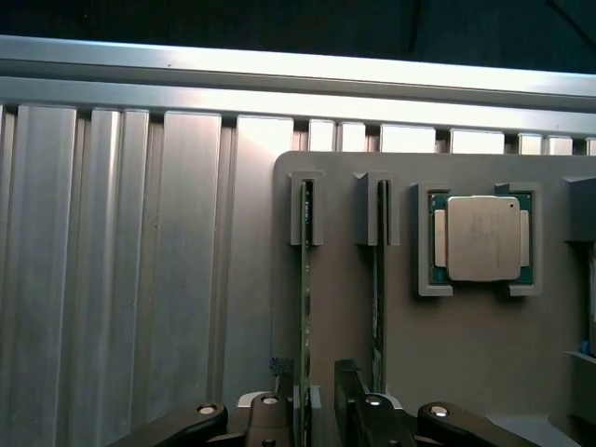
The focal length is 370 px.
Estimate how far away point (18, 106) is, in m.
0.199
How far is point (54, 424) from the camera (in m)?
0.192
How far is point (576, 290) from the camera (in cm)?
19.8
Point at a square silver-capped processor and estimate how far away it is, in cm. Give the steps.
Pixel: (482, 223)
Endpoints: (483, 196), (483, 281)
Size in pixels = 281 - 196 = 85 px
Physical size ≈ 4.2 cm
Depth = focal length · physical size / size in pixels = 370 · 4.2 / 85 = 18.3 cm
